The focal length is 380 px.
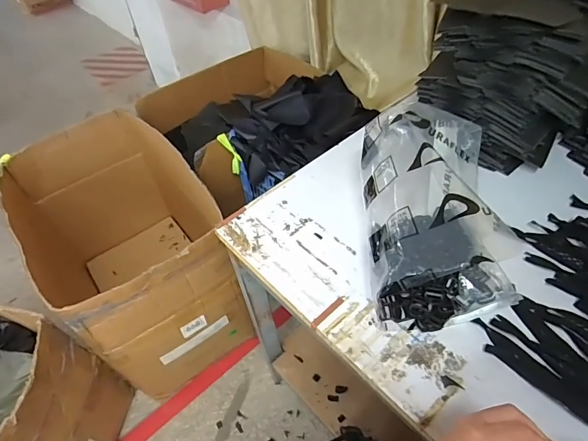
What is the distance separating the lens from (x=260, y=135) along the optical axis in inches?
40.91

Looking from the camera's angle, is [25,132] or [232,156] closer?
[232,156]

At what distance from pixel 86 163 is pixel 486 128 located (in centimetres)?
122.1

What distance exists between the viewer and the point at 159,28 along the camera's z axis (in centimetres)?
188.0

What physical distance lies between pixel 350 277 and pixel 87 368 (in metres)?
0.76

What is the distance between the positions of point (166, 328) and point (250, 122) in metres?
0.60

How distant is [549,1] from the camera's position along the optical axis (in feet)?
2.39

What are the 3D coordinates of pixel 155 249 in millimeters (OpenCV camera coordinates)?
(-563, 120, 1568)

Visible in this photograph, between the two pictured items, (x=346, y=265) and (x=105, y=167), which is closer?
(x=346, y=265)

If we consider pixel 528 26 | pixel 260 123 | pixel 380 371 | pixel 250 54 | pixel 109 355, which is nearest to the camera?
pixel 380 371

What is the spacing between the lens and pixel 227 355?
1.28m

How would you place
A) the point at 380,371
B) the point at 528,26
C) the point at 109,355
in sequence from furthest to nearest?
the point at 109,355
the point at 528,26
the point at 380,371

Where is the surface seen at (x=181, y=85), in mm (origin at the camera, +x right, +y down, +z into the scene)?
(-399, -479, 1363)

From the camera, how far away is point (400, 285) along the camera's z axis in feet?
1.64

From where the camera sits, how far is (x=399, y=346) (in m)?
0.54

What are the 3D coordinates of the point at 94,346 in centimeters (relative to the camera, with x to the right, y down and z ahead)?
(-46.7, 29.6, 90.2)

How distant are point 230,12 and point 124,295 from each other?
1.53m

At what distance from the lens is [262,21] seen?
151.3 cm

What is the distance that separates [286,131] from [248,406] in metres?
0.84

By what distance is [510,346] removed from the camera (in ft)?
1.74

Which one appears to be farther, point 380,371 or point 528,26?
point 528,26

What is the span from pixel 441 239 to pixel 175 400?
1.00 metres

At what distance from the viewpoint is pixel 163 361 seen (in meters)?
1.06
